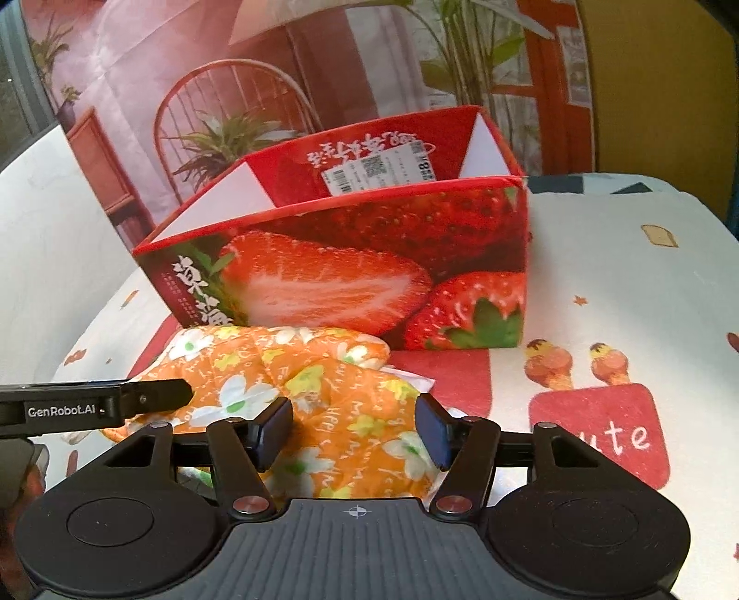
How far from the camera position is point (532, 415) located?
191 mm

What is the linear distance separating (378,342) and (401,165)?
0.788 ft

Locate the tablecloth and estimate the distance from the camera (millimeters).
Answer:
[624,300], 224 millimeters

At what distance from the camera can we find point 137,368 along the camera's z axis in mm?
354

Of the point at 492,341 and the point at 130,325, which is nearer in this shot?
the point at 492,341

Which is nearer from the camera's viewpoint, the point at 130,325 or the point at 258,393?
the point at 258,393

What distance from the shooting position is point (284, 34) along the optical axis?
17.23 inches

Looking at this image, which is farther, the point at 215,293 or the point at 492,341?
the point at 215,293

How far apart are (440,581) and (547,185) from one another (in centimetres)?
49.5

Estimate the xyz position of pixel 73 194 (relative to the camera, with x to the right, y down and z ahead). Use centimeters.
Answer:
(-95.2, -43.5, 82.6)

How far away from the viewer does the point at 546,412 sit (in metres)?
0.189

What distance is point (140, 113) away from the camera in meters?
0.577

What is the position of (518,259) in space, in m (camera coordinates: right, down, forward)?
(0.094, -0.036, 0.179)

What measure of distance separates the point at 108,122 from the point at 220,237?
77.9 centimetres

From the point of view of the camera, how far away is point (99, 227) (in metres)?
0.934

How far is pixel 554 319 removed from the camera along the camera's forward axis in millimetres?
237

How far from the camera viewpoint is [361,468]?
14.1 cm

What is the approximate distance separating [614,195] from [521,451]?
1.454ft
